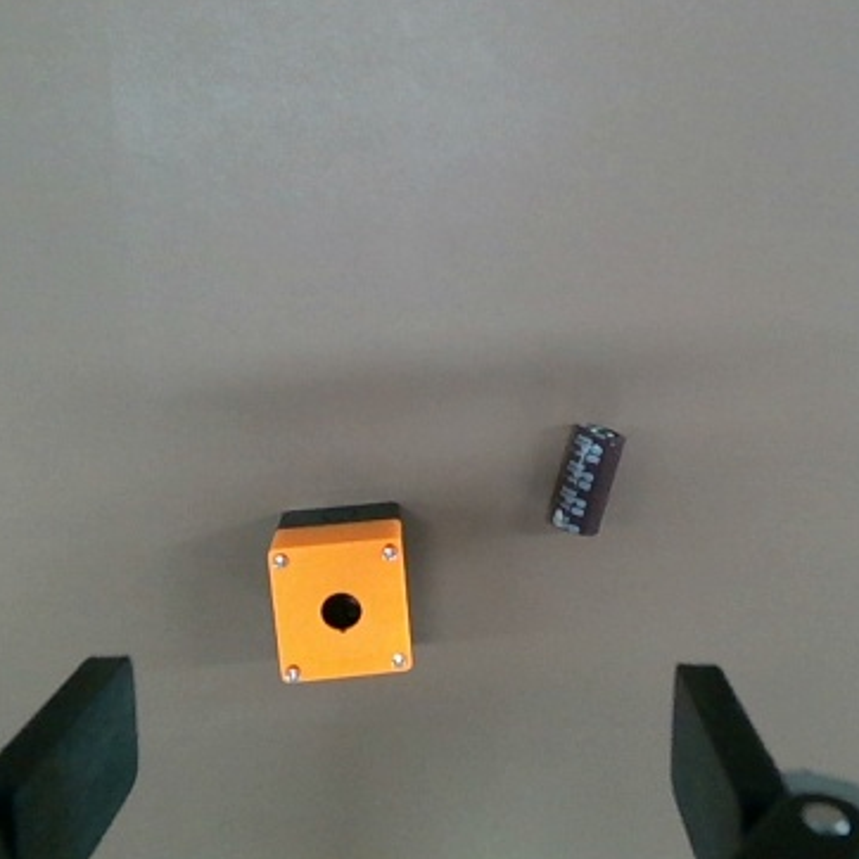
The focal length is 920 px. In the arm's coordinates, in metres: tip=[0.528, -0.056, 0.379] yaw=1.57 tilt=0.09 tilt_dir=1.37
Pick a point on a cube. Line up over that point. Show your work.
Cube: at (342, 601)
Going straight down, the gripper lands at: (393, 369)
Gap right in the picture ≈ -0.032 m
Gap up in the picture ≈ -0.123 m
Picture right, in the arm's axes = (cos(yaw), sin(yaw)) = (cos(1.57), sin(1.57)) = (0.001, 1.000)
Picture up, in the arm's axes = (-sin(yaw), cos(yaw)) = (-1.000, 0.001)
Move = gap right * picture right + gap up * picture up = -0.032 * (0.001, 1.000) + (-0.123) * (-1.000, 0.001) = (0.123, -0.032) m
New position = tip + move = (0.528, -0.056) + (0.123, -0.032) = (0.651, -0.088) m
Distance to move = sqrt(0.123^2 + (-0.032)^2) = 0.127 m
Lined up before the move (within 0.02 m)? 0.127 >= 0.02, so no
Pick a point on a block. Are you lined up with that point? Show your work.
Block: at (587, 482)
Going straight down, the gripper lands at: (393, 369)
Gap right in the picture ≈ 0.110 m
Gap up in the picture ≈ -0.067 m
Picture right, in the arm's axes = (cos(yaw), sin(yaw)) = (cos(1.57), sin(1.57)) = (0.001, 1.000)
Picture up, in the arm's axes = (-sin(yaw), cos(yaw)) = (-1.000, 0.001)
Move = gap right * picture right + gap up * picture up = 0.110 * (0.001, 1.000) + (-0.067) * (-1.000, 0.001) = (0.067, 0.110) m
New position = tip + move = (0.528, -0.056) + (0.067, 0.110) = (0.595, 0.054) m
Distance to move = sqrt(0.067^2 + 0.110^2) = 0.129 m
Lined up (within 0.02 m)? 0.129 >= 0.02, so no
